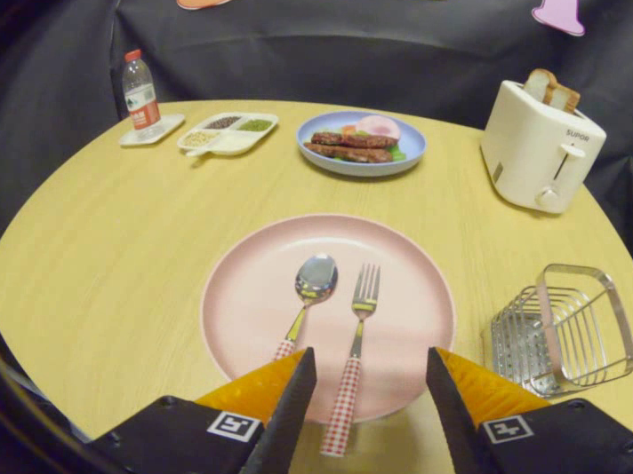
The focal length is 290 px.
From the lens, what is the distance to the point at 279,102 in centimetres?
61.2

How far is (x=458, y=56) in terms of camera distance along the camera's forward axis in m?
0.497

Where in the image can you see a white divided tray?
(227, 133)

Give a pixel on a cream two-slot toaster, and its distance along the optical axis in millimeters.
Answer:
(540, 147), 251 millimeters

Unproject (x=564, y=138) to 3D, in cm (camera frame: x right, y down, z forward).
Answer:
(28.4, -13.6, 22.4)

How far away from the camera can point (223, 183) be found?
0.372 meters

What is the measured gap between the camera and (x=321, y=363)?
19.2 centimetres

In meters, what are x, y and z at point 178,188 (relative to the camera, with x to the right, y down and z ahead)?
(-0.202, -0.074, 0.369)

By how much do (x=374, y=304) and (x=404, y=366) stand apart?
6.5cm

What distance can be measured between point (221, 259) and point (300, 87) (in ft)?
2.067

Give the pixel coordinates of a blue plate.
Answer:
(412, 152)

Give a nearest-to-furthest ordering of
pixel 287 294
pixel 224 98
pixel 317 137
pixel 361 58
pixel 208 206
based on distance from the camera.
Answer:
pixel 287 294 → pixel 208 206 → pixel 317 137 → pixel 361 58 → pixel 224 98

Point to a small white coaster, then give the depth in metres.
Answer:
(163, 130), 0.487 metres

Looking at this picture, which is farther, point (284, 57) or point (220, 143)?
point (284, 57)

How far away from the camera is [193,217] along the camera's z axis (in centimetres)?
32.3

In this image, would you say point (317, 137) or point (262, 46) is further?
point (262, 46)

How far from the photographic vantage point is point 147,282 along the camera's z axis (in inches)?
9.94

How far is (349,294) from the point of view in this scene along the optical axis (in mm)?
238

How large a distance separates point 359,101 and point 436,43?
0.885ft

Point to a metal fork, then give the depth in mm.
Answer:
[354,356], 190 mm

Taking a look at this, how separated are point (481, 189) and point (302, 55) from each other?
584 millimetres

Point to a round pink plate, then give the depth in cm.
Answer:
[252,303], 23.0 cm

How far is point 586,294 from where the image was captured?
8.37 inches
